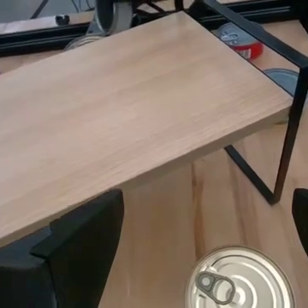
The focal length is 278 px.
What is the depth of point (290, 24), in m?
0.557
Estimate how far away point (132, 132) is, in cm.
20.5
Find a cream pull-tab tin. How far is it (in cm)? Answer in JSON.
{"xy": [234, 278], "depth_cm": 22.8}
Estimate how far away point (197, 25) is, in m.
0.291
